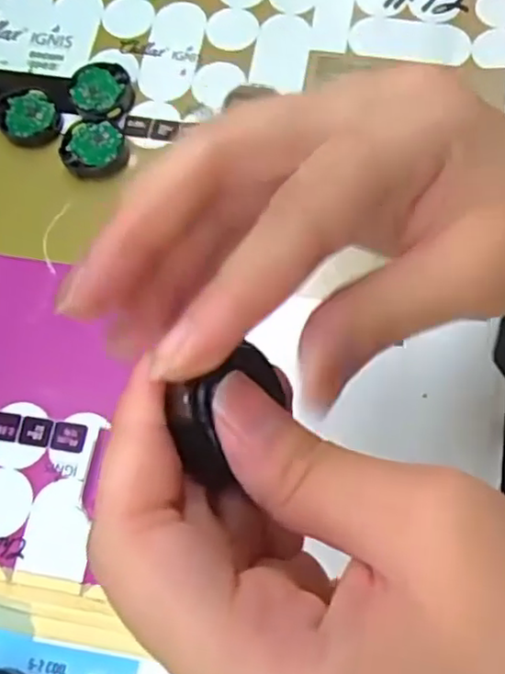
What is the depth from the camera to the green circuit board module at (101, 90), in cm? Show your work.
Opposite edges: (68, 90), (134, 91)
Real size across the view ≈ 3.3 cm
Apparent size = √((134 - 68)² + (91 - 90)²) = 66 px
Focal length ≈ 630 px
Depth = focal length · real size / apparent size = 630 · 3.3 / 66 = 31.5 cm
